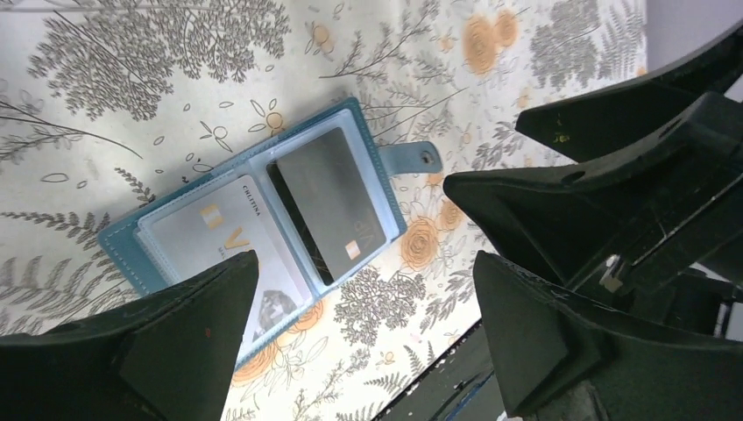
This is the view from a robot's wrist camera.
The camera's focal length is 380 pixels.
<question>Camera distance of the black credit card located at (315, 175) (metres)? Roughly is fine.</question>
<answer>That's 0.22 m.</answer>
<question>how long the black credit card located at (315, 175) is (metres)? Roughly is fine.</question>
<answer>It's about 0.08 m long.</answer>
